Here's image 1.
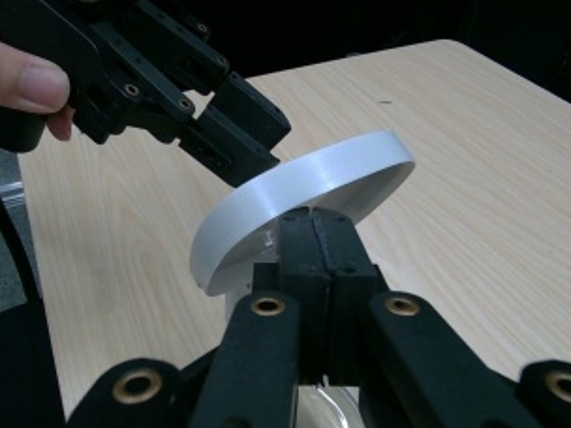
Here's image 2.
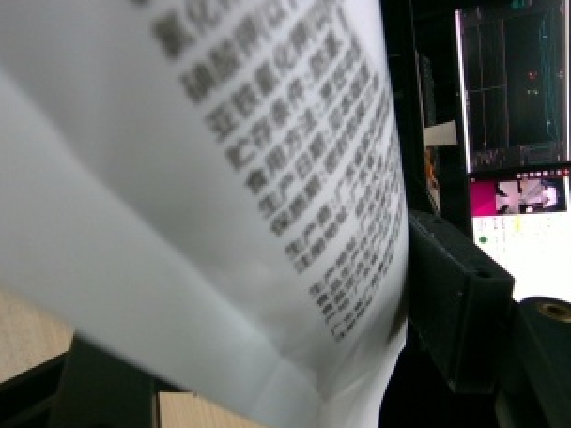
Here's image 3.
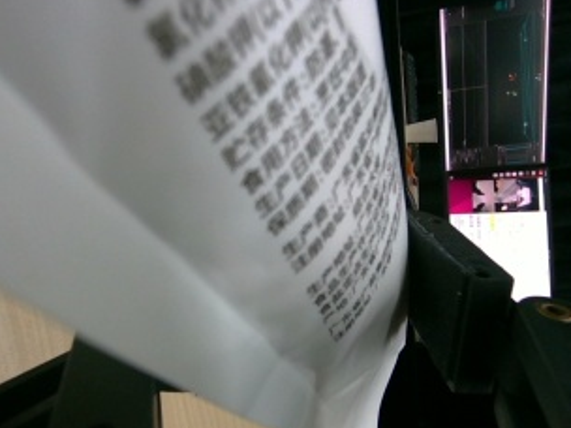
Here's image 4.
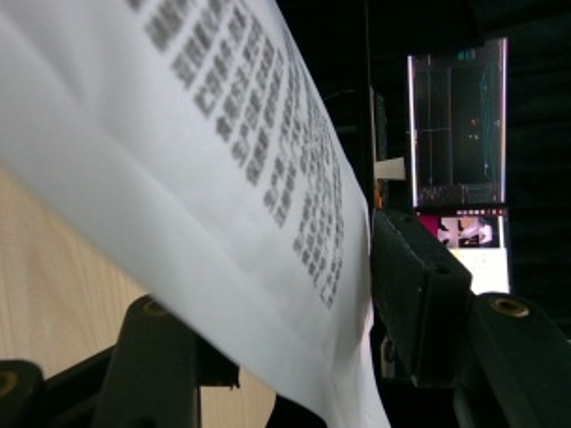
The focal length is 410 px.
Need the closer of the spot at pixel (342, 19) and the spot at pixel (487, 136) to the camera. The spot at pixel (342, 19).
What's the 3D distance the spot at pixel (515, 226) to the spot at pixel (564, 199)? ~0.238m.
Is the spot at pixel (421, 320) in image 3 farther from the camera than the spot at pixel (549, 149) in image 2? No.
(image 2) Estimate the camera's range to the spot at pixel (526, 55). ~1.668m.
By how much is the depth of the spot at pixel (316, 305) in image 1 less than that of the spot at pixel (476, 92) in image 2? 1.678m.
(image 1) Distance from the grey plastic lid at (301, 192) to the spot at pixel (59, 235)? ~0.264m.
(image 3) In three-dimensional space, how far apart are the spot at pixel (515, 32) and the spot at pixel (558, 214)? ~0.853m.
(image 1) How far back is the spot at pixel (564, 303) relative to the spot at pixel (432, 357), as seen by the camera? ~0.239m.
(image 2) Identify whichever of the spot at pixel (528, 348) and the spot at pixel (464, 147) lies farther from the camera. The spot at pixel (464, 147).
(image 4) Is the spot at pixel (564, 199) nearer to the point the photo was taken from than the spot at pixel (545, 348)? No.
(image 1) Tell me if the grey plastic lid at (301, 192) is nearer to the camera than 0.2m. Yes.
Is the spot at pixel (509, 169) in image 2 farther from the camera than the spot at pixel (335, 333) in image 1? Yes.
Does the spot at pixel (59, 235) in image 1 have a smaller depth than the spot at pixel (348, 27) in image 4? Yes.
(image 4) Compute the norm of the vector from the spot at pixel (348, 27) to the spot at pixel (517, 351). ~1.284m.
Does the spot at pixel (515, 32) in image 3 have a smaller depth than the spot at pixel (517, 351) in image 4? No.
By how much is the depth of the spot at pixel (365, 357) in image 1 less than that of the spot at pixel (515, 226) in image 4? 1.903m.
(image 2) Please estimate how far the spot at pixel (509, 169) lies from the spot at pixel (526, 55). ~0.474m.
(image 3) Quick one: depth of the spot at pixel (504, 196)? ~1.904m.
